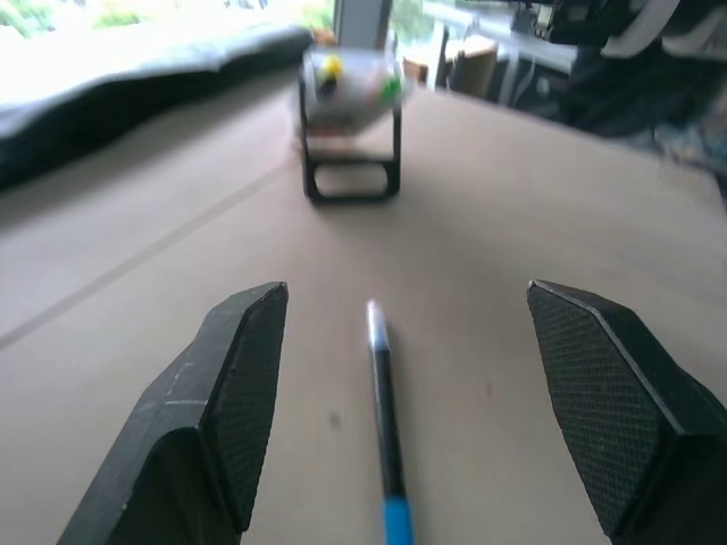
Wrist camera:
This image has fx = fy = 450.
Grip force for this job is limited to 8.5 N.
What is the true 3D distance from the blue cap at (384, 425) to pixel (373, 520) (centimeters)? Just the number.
4.1
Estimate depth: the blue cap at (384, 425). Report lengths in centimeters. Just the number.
20.1
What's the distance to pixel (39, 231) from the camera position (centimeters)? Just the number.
27.4
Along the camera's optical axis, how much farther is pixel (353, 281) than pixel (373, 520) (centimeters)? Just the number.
11.0
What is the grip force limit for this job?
8.5 N
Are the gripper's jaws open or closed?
Open
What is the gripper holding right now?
The gripper isn't holding anything.
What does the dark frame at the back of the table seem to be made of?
Black plastic or metal
